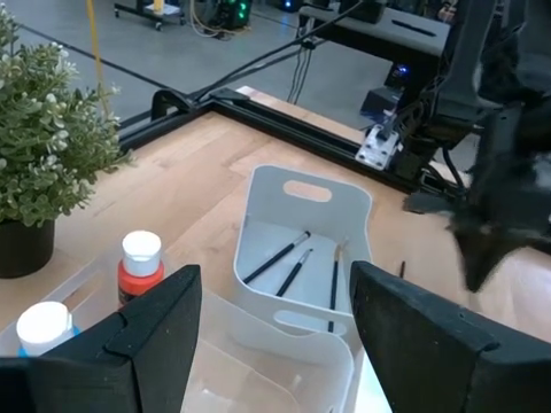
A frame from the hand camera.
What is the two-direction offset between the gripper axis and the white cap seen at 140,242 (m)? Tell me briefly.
Go 0.082 m to the left and 0.057 m down.
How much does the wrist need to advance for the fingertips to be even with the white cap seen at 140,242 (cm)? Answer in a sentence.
The gripper's remaining advance to be level with the white cap seen at 140,242 is 14.5 cm.
